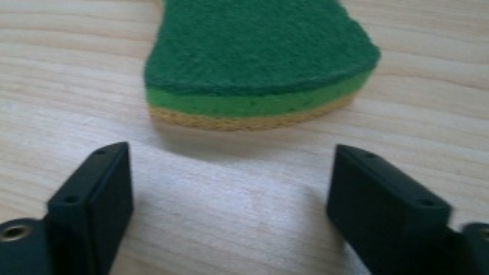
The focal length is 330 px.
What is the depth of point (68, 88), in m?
0.130
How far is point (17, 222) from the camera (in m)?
0.064
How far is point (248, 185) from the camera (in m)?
0.111
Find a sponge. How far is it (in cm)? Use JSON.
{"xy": [264, 58], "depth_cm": 10.2}
